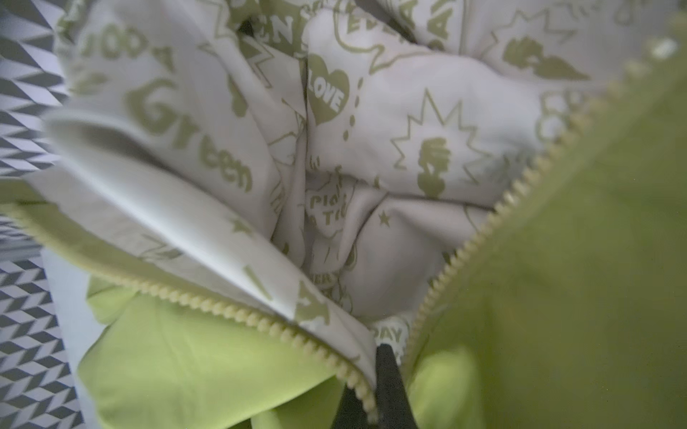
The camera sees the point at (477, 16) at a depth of 9.6 cm.
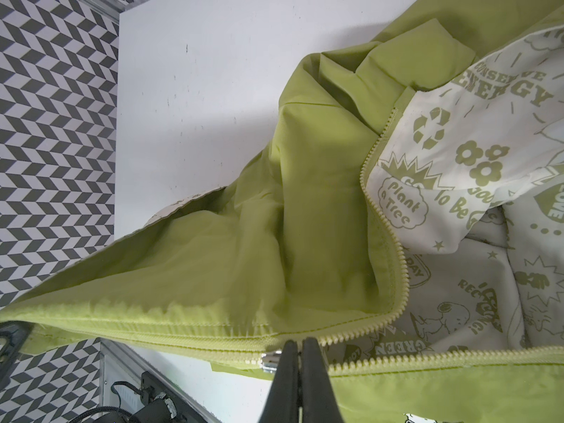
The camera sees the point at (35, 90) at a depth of 50.1 cm.
